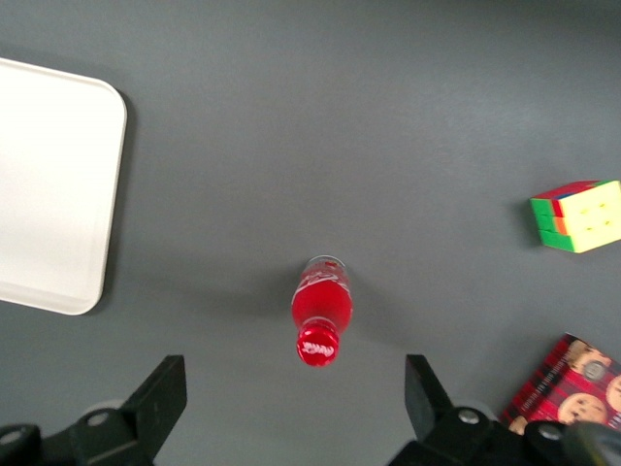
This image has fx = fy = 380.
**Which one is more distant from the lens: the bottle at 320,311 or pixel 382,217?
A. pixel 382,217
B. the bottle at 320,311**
A.

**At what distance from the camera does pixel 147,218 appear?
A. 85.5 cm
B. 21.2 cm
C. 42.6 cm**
C.

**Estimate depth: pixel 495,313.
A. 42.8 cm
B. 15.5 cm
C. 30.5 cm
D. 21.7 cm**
A.

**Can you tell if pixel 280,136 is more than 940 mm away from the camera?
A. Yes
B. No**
B.

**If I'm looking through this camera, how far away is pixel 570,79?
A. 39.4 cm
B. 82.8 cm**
A.

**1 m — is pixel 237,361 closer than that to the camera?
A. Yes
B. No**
A.

